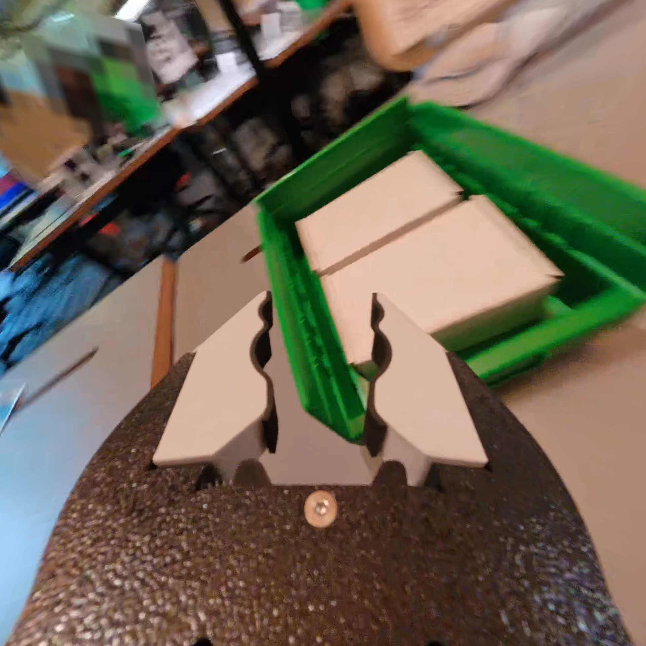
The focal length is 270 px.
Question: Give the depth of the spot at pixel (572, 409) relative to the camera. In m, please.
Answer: 0.188m or so.

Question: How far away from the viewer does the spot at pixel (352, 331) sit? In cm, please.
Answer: Looks like 23.2cm.

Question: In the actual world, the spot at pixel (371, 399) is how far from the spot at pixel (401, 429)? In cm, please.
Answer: Around 1.1cm, point to point.

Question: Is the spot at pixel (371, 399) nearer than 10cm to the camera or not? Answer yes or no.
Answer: Yes.

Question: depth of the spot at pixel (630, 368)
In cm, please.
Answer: Maybe 18.4cm.

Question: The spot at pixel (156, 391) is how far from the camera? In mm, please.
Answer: Its depth is about 78mm.

